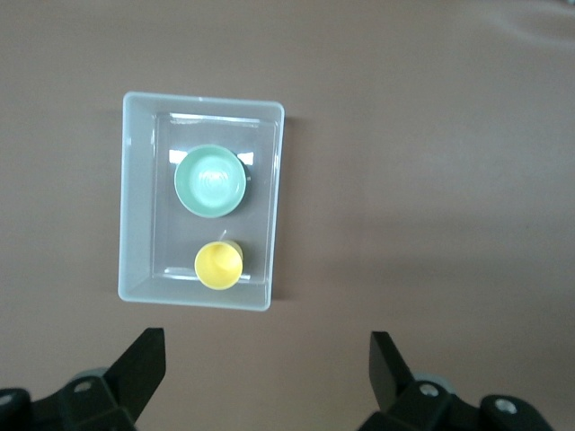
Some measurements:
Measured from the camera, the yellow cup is 59.9 centimetres away.
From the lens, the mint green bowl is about 62.9 centimetres away.
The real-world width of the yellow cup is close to 7.8 centimetres.
